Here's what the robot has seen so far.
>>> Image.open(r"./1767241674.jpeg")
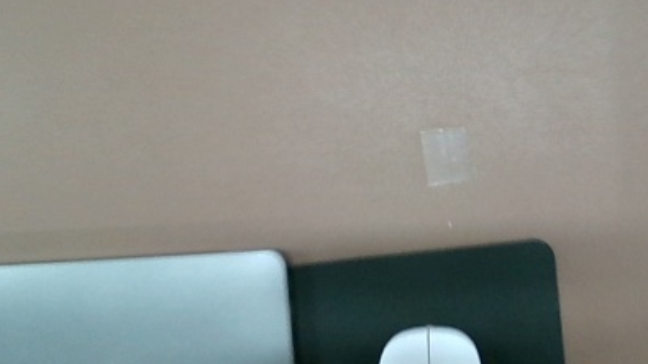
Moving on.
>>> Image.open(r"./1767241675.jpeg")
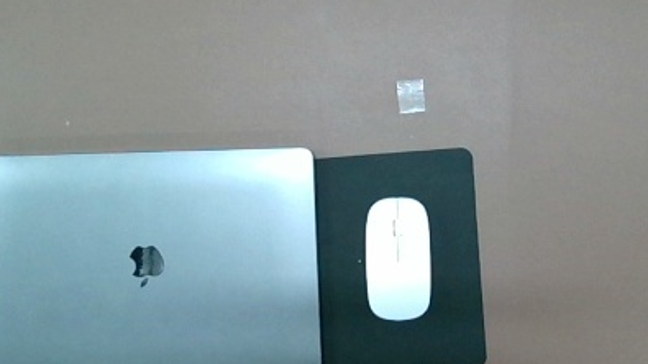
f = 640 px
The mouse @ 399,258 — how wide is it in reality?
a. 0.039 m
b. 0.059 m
b

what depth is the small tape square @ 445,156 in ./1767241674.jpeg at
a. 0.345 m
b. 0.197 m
a

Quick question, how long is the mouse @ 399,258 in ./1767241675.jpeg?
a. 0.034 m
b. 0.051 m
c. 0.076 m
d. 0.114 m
d

